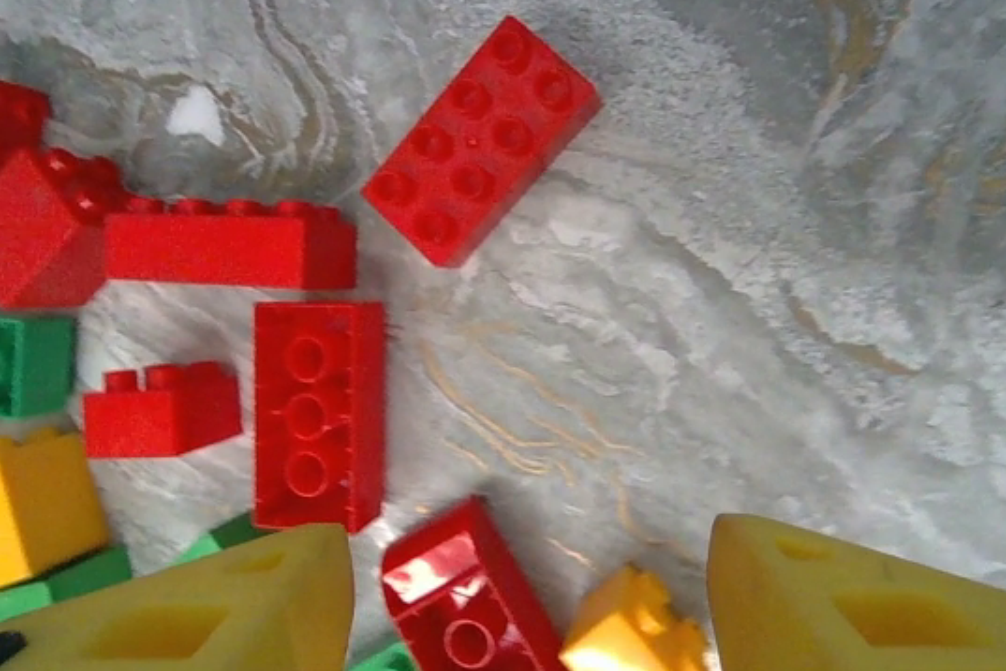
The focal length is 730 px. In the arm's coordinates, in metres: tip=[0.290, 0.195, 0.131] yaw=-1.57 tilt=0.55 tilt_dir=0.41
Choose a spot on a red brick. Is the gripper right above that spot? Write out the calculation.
Red brick: at (474, 626)
Where the gripper would land: (627, 425)
Error right in the image ≈ -0.041 m
Error up in the image ≈ -0.052 m
Image right, in the arm's axes = (cos(yaw), sin(yaw)) = (cos(-1.57), sin(-1.57)) = (0.001, -1.000)
Image up, in the arm's axes = (-sin(yaw), cos(yaw)) = (1.000, 0.001)
Move = error right × image right + error up × image up = -0.041 × (0.001, -1.000) + (-0.052) × (1.000, 0.001) = (-0.052, 0.041) m
Target = tip + move = (0.290, 0.195) + (-0.052, 0.041) = (0.238, 0.236) m
Length of the move = √((-0.052)² + 0.041²) = 0.066 m
Lined up (within 0.02 m)? 0.066 ≥ 0.02, so no
